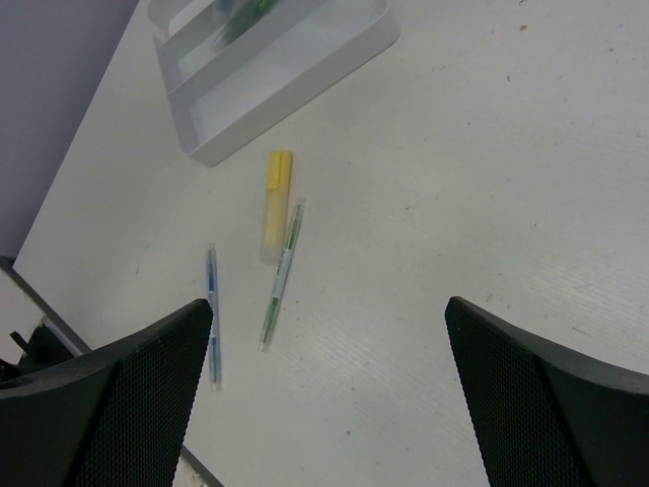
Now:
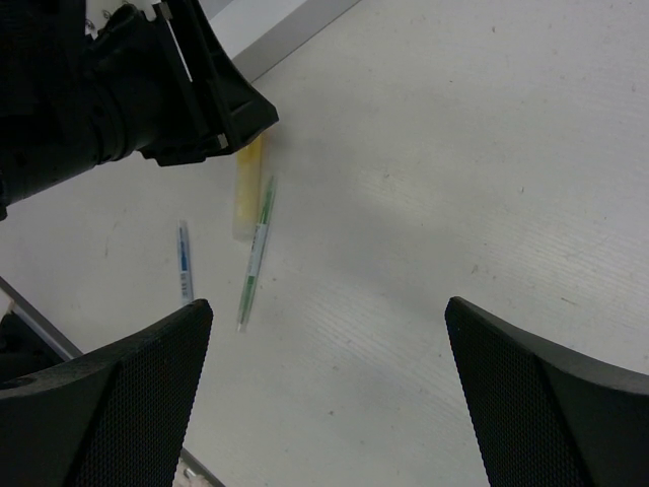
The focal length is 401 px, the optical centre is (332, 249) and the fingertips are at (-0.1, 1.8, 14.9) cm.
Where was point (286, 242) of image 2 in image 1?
[310, 267]
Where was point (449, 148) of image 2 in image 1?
[466, 184]
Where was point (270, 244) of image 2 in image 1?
[294, 268]
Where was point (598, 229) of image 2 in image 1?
[607, 263]
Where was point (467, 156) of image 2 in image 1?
[483, 192]
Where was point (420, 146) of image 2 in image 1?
[439, 181]
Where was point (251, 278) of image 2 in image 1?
[275, 300]
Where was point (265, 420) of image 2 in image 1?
[283, 439]
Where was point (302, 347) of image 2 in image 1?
[322, 368]
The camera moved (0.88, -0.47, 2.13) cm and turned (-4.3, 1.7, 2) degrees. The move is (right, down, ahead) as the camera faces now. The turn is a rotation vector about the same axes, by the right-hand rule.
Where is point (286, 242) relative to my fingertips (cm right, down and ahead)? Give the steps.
Same point in image 1: (310, 267)
Lens distortion: small
With the camera's turn undone = (310, 267) rotated by (4.3, -1.7, -2) degrees = (298, 238)
Parallax in x = 298 - 286 = 12 px
Pixels from centre = 298 - 332 = -34 px
Depth = (focal length × move right - pixels from centre × move ahead) / parallax = (401 × 0.88 - (-34) × 2.13) / 12 = (352.88 - (-72.42)) / 12 = 425.3 / 12 = 35.4 cm
Right of the camera = (x - centre x) × depth / focal length = (286 - 332) × 35.4 / 401 = -4.1 cm
Down from the camera = (y - centre y) × depth / focal length = (242 - 249) × 35.4 / 401 = -0.6 cm
From the fingertips = (right, down, depth) - fingertips = (-4.1, -0.6, 35.4) - (-0.1, 1.8, 14.9) = (-4.0, -2.4, 20.5) cm
Between the fingers? no
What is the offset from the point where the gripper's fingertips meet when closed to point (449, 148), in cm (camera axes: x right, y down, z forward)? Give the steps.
Same point in image 1: (466, 184)
Lens distortion: small
With the camera's turn undone = (466, 184) rotated by (4.3, -1.7, -2) degrees = (452, 149)
Parallax in x = 452 - 449 = 3 px, too small to triangulate
Estimated depth ≈ 30.7 cm
Right of the camera = (x - centre x) × depth / focal length = (449 - 332) × 30.7 / 401 = 9.0 cm
Down from the camera = (y - centre y) × depth / focal length = (148 - 249) × 30.7 / 401 = -7.7 cm
From the fingertips = (right, down, depth) - fingertips = (9.0, -7.7, 30.7) - (-0.1, 1.8, 14.9) = (9.1, -9.5, 15.8) cm
Between the fingers? no
